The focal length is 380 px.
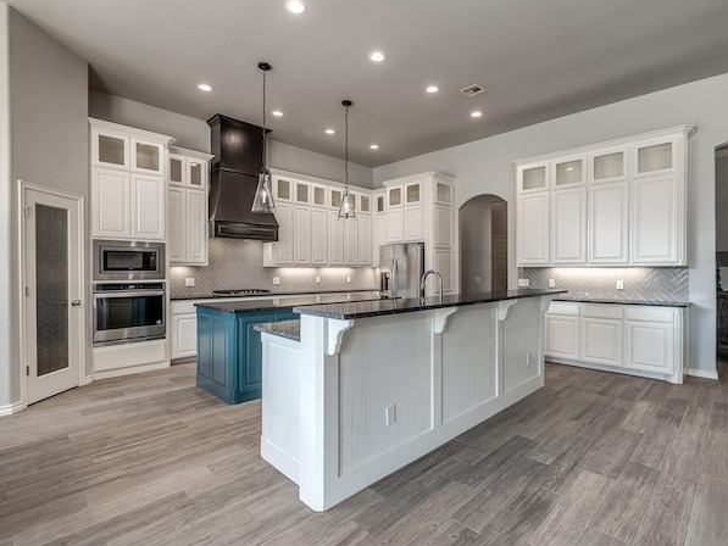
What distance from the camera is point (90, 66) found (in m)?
4.21

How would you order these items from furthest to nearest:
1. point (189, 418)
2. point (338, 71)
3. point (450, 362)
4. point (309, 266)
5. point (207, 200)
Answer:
point (309, 266), point (207, 200), point (338, 71), point (189, 418), point (450, 362)

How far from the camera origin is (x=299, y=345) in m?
2.15

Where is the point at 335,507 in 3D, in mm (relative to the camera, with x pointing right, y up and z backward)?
(-146, -1228, -1993)

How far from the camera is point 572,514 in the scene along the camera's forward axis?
75.5 inches

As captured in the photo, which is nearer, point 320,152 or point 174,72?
point 174,72

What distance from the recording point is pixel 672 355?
4.13 m

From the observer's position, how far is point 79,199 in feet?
13.6

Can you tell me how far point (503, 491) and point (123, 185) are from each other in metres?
4.82

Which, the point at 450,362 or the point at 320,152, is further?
the point at 320,152

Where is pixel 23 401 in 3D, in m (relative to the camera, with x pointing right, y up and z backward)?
(-3.02, -1.14, -3.45)

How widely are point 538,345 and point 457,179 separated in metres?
3.60

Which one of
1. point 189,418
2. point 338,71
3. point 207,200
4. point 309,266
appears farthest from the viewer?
point 309,266

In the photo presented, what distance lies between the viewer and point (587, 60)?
3881 mm

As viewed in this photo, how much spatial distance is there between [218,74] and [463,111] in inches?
121

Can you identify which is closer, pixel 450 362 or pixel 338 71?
pixel 450 362

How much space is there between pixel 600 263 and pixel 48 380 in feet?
20.3

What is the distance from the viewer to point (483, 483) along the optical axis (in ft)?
7.25

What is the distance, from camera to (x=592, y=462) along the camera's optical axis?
2446mm

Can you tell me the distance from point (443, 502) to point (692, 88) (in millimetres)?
5268

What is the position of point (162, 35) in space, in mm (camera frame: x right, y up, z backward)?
(-1832, 2159, -3575)

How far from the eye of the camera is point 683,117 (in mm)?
4422

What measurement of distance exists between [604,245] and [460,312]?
3.08 m
